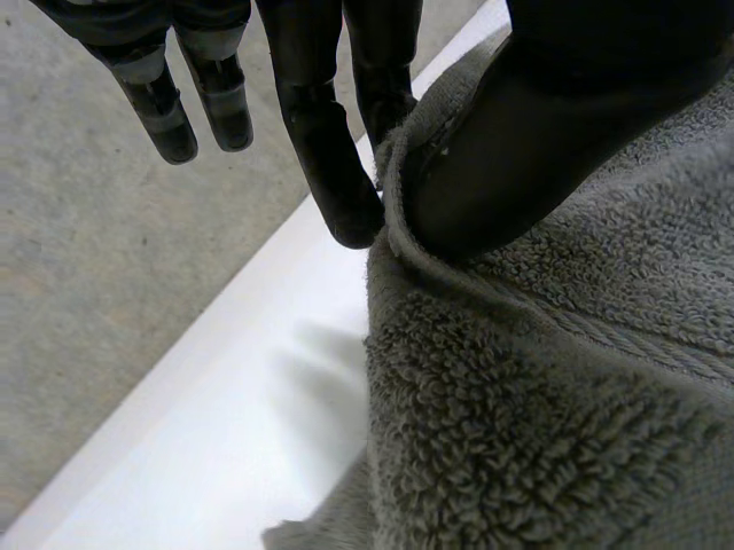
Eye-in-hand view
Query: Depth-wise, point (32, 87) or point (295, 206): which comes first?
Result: point (32, 87)
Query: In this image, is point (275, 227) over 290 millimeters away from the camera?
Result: Yep
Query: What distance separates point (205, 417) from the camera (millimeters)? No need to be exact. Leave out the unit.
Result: 325
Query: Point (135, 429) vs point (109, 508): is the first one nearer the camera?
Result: Nope
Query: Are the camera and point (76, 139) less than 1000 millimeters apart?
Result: Yep
